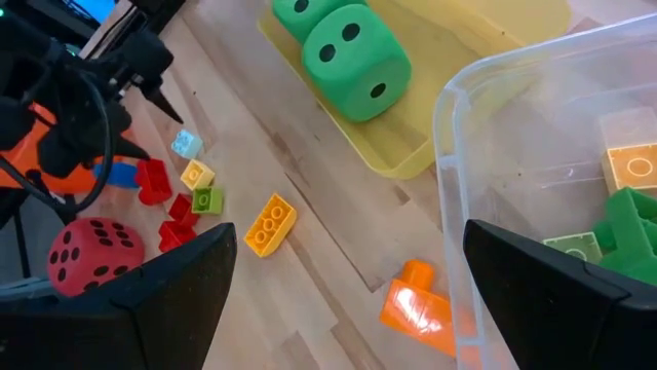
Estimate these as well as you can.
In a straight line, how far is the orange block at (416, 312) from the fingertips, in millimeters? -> 191 mm
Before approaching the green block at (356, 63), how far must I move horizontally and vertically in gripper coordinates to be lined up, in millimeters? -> 15 mm right and 52 mm up
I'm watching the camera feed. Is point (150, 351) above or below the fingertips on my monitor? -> below
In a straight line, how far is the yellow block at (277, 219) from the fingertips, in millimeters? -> 257 mm
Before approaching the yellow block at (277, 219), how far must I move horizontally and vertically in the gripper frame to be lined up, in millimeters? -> 63 mm left and 106 mm down
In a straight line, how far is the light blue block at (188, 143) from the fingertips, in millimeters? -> 403 mm
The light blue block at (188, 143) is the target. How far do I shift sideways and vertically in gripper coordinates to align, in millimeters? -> 198 mm left and 52 mm down
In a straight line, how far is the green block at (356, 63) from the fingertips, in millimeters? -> 215 mm
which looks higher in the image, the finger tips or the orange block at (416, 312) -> the finger tips
